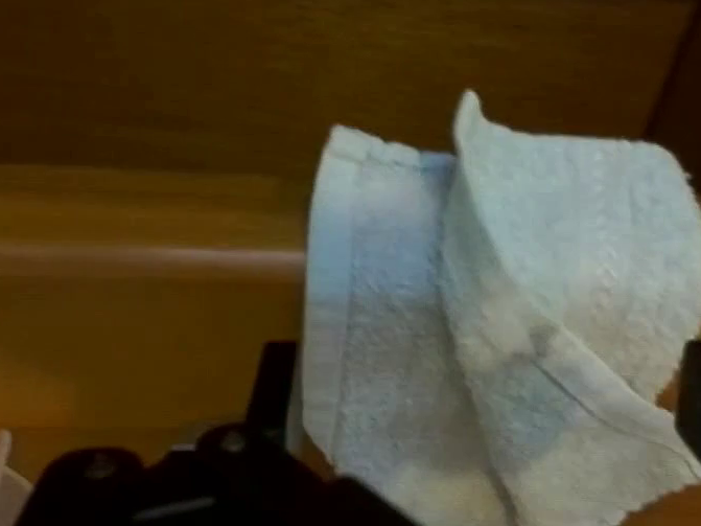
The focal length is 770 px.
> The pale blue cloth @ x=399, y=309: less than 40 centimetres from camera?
Yes
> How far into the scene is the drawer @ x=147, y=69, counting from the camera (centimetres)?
Approx. 45.0 centimetres
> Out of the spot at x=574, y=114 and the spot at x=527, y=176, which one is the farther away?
The spot at x=574, y=114
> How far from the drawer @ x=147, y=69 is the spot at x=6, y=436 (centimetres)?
Approx. 25.0 centimetres
